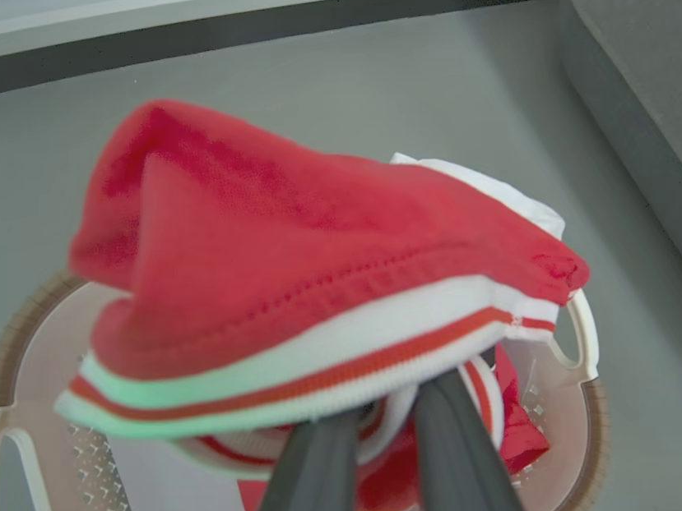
In camera coordinates, the basket @ column 13, row 338 has a depth of 19.8 centimetres.
The estimated depth of the surface at column 612, row 268 from the camera is 41.0 centimetres.
The estimated depth of the surface at column 76, row 125 from the camera is 39.6 centimetres.
Along the camera's viewing axis, the surface at column 285, row 11 is 42.7 centimetres out.
From the lens, the surface at column 566, row 493 is about 20.9 centimetres away.
The z-distance from the camera to the surface at column 668, row 118 is 33.0 centimetres.
